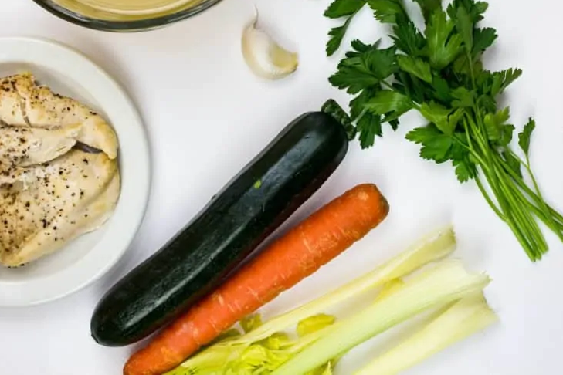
Compute the depth of the parsley stem at <507, 197> in camera coordinates.
Its depth is about 0.734 m.

Compute the depth of the celery stalk at <363, 282> in camera coordinates.
Its depth is about 0.753 m.

Compute the depth of the zucchini in camera coordinates.
Its depth is about 0.737 m.

Compute the depth of the garlic clove in camera coordinates.
Its depth is about 0.745 m.

Compute the depth of the surface at <238, 66> in camera coordinates.
Its depth is about 0.761 m.

